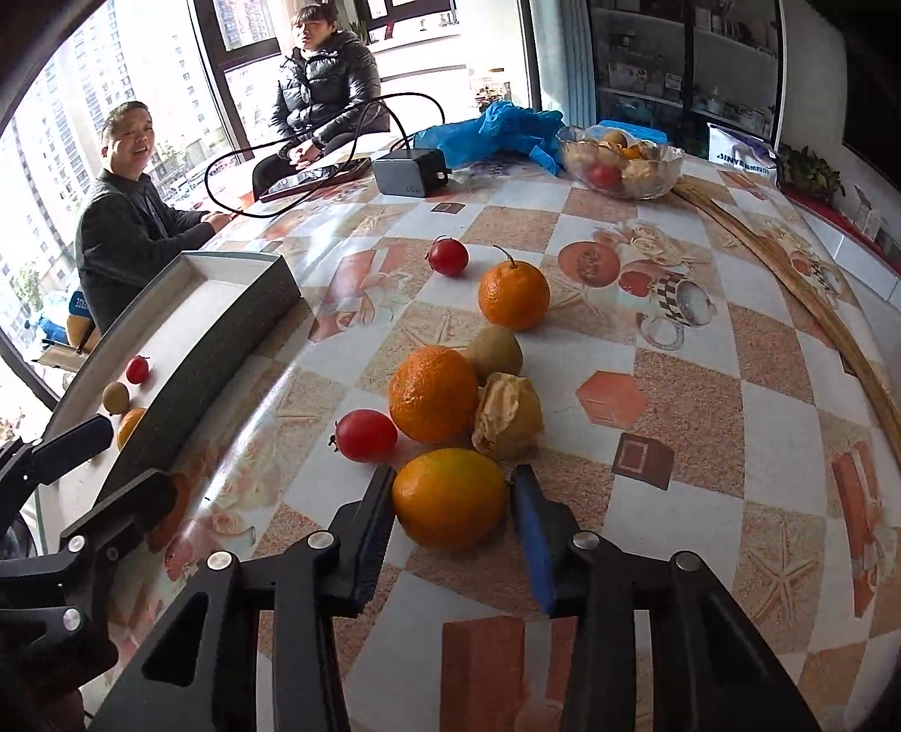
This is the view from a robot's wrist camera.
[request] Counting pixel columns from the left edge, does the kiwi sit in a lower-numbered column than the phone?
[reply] no
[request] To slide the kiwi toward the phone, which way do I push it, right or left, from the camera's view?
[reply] left
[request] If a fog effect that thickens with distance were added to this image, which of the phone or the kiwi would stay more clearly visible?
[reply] the kiwi
